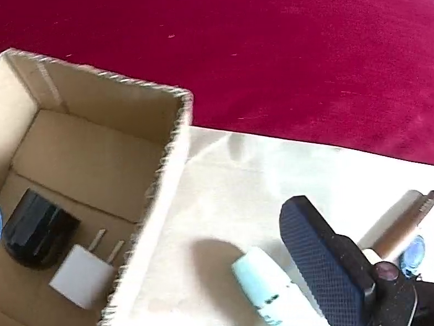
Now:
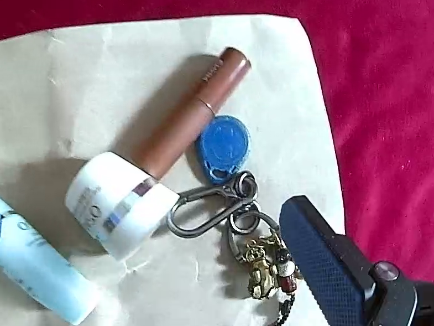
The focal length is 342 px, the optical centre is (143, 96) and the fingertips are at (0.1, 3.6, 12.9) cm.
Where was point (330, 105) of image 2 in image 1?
out of view
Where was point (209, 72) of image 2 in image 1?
[423, 206]
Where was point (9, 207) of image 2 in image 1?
[293, 281]
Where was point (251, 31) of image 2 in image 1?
out of view
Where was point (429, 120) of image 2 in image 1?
out of view
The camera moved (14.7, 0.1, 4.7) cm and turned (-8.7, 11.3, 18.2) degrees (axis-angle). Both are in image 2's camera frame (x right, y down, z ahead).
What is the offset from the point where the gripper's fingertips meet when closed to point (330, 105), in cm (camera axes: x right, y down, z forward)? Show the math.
In image 1: out of view, so can't triangulate
Depth ≈ 18.7 cm
Right of the camera ≈ 11.5 cm
Down from the camera ≈ 0.6 cm
Offset = (right, down, depth) − fingertips = (11.5, 0.6, 18.7) − (0.1, 3.6, 12.9) = (11.4, -3.0, 5.8) cm
Between the fingers? no
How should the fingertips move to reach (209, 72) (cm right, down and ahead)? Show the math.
In image 1: (423, 206)
Lens distortion: too large to triangulate
Depth ≈ 18.2 cm
Right of the camera = (x − centre x) × depth / focal length = (209 − 143) × 18.2 / 342 = 3.5 cm
Down from the camera = (y − centre y) × depth / focal length = (72 − 96) × 18.2 / 342 = -1.3 cm
Offset = (right, down, depth) − fingertips = (3.5, -1.3, 18.2) − (0.1, 3.6, 12.9) = (3.4, -4.9, 5.3) cm
Between the fingers? no
